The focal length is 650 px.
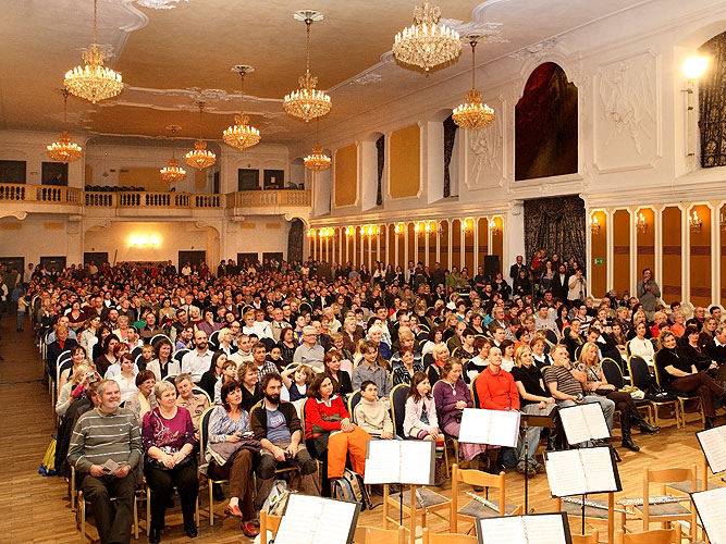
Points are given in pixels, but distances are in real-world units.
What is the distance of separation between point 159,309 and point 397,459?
32.1 feet

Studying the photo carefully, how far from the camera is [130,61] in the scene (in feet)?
54.8

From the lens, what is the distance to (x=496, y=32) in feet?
46.4

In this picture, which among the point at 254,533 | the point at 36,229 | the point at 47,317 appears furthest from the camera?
the point at 36,229

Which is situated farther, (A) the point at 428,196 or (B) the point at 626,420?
(A) the point at 428,196

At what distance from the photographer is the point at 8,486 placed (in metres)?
5.92

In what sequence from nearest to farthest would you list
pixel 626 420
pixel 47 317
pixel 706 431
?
1. pixel 706 431
2. pixel 626 420
3. pixel 47 317

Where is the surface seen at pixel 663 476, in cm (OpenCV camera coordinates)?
(197, 134, 427)

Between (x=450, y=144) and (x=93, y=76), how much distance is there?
1159 centimetres

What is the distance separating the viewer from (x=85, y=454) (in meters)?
4.84

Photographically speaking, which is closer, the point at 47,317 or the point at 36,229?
the point at 47,317

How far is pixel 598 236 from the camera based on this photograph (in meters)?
14.0

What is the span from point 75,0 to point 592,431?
12.0 meters

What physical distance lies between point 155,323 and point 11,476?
4.37 meters

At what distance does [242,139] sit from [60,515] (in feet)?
37.7

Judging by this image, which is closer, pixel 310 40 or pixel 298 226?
pixel 310 40

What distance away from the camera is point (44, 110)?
74.3ft

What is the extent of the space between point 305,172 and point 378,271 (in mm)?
10056

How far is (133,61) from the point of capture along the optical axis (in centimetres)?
1670

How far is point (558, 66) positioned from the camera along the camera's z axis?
14926 millimetres

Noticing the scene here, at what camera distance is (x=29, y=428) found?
7.91m

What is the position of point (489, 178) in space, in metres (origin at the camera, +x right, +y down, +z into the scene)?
(3.32, -2.45, 17.18)

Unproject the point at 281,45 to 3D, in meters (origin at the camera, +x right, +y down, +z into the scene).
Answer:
(-1.89, -5.27, 15.22)
